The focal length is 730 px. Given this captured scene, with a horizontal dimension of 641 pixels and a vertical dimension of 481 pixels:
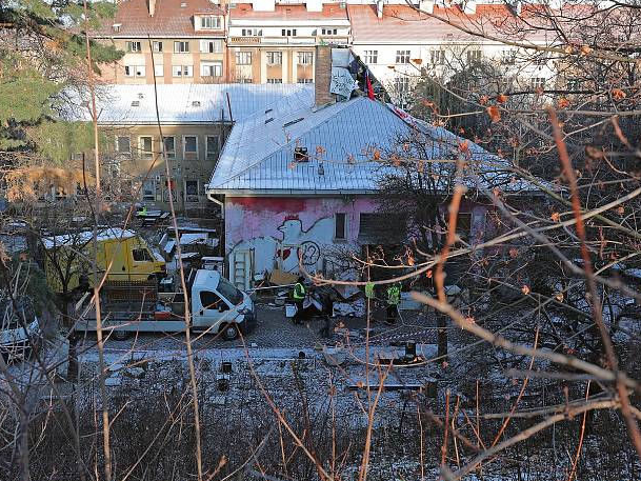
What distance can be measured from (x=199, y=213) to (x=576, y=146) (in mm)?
31362

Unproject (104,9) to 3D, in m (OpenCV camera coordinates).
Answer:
(-4.67, -4.99, 15.47)

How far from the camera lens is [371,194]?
21.8 m

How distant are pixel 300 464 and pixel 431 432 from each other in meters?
4.25

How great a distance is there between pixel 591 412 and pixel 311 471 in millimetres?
6111

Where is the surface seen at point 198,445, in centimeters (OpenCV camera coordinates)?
(-63, 105, 374)

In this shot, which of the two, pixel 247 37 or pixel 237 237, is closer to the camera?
pixel 237 237

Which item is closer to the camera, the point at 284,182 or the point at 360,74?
the point at 284,182

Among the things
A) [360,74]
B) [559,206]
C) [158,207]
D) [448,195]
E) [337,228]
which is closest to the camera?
[559,206]

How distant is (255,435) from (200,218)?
25.9m

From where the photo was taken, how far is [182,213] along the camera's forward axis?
3521 centimetres

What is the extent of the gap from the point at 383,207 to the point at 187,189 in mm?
19519

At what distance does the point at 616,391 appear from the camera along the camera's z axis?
6.22 ft

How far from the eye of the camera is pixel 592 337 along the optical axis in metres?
11.9

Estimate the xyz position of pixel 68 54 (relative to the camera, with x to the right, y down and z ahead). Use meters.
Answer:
(-5.19, -3.84, 14.73)

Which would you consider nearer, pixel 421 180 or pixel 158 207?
pixel 421 180

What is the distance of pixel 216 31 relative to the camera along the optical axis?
2161 inches

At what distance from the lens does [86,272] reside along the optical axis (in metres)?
16.9

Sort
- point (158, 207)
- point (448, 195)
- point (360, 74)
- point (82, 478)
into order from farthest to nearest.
point (158, 207) > point (360, 74) > point (448, 195) > point (82, 478)

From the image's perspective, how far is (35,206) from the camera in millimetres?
16568

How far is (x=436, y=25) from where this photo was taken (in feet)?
172

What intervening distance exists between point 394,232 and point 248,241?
5.30 metres

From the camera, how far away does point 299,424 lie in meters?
9.57
